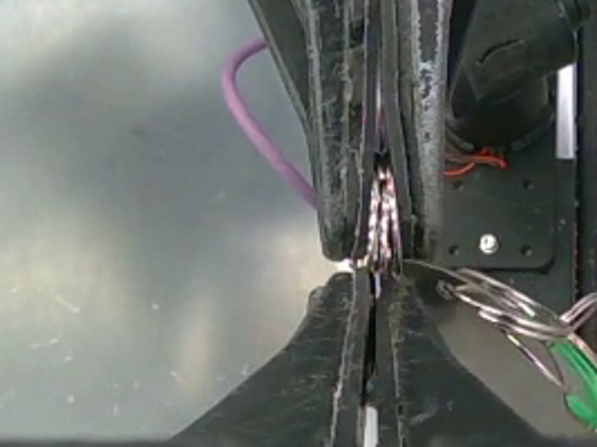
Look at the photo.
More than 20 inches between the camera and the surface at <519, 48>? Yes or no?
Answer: No
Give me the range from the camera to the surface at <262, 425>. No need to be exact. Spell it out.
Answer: Three inches
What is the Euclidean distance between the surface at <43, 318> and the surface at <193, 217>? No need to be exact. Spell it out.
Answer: Four inches
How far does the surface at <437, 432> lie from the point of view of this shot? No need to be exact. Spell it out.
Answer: Three inches
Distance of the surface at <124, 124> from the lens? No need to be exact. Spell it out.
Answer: Twenty-four inches
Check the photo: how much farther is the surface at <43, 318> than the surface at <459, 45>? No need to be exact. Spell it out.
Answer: Sixteen inches
